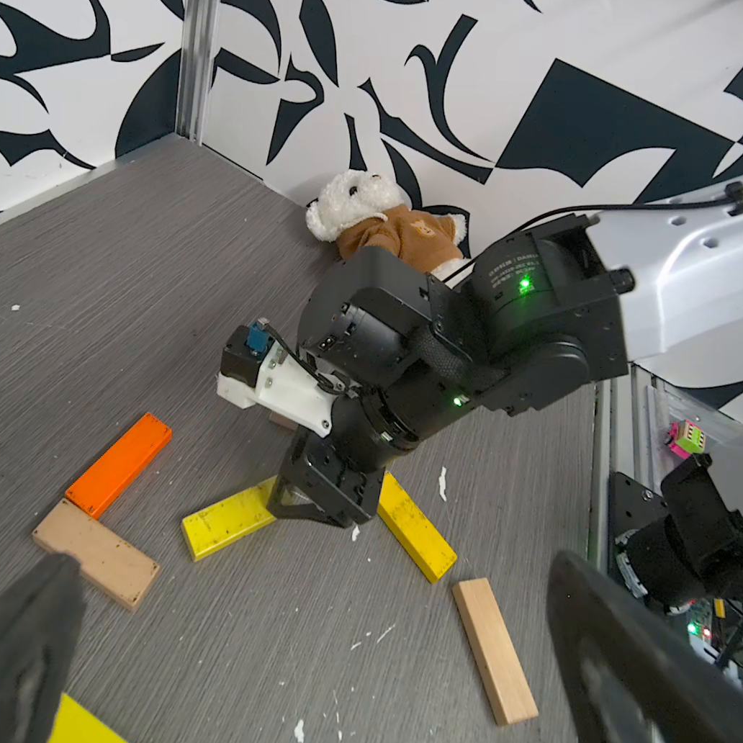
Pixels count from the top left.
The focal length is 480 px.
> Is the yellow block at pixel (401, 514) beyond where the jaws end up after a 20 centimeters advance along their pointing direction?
Yes
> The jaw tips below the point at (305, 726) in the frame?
No
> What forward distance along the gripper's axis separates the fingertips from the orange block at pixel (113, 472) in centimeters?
23.2 centimeters
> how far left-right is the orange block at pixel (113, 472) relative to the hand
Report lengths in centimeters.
15.3 centimeters to the left
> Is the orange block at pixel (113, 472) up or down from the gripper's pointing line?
Down
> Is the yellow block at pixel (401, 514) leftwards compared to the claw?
No
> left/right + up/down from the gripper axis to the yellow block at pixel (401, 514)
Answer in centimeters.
9.1 centimeters to the right; 26.4 centimeters down
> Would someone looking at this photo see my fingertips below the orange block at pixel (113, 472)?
Yes
